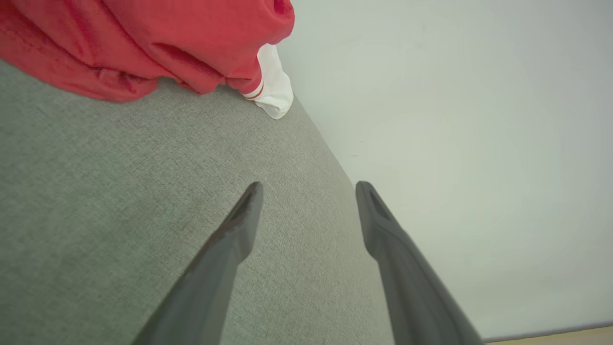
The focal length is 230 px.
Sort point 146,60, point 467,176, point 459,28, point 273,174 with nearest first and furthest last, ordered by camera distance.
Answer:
point 146,60, point 273,174, point 459,28, point 467,176

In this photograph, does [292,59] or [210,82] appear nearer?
[210,82]

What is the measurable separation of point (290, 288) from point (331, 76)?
1.653ft

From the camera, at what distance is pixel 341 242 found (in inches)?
12.98

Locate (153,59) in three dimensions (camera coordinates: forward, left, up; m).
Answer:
(0.142, 0.095, 0.078)

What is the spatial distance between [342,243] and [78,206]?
0.927ft

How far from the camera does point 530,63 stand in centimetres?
48.5

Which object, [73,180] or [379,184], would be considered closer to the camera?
[73,180]

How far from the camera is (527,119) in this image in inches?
21.60

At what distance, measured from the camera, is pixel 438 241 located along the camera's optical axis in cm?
80.4

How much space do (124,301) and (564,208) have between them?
1017mm

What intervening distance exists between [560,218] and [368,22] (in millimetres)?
806

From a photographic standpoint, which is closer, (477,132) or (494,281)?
(477,132)

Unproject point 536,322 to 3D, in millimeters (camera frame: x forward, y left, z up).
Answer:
(973, -1013, -612)

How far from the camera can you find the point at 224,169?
0.20m

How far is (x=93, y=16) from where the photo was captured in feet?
0.41

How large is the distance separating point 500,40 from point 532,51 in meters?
0.08

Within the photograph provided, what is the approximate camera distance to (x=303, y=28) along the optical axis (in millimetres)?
517

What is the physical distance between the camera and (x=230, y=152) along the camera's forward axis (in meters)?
0.21

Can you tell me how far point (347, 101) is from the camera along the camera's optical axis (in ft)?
1.94

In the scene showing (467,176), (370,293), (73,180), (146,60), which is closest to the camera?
(73,180)

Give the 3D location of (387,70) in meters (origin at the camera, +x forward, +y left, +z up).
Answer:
(0.539, -0.187, 0.266)

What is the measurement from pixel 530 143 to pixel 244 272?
2.485 feet
